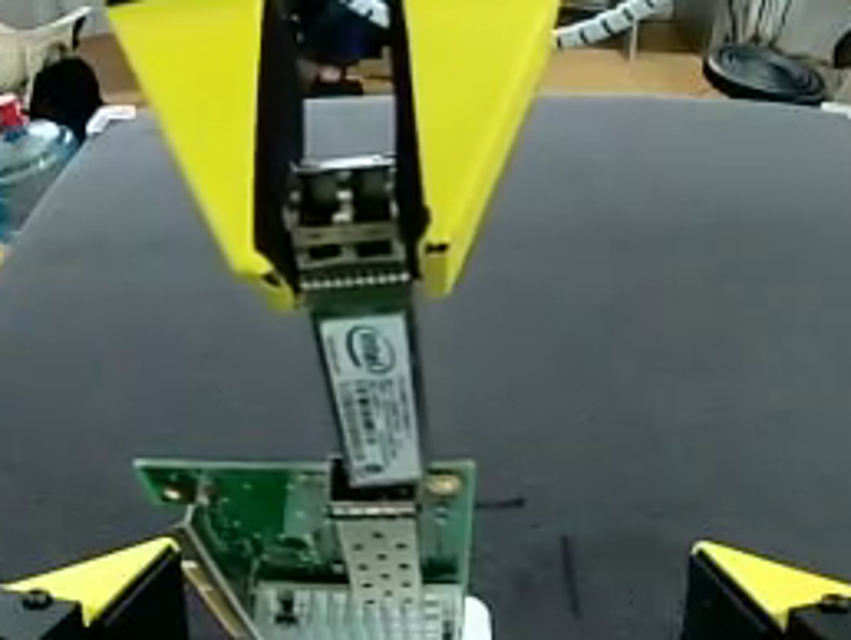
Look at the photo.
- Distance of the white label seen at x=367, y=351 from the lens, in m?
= 0.108
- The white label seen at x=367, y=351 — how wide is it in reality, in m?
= 0.013
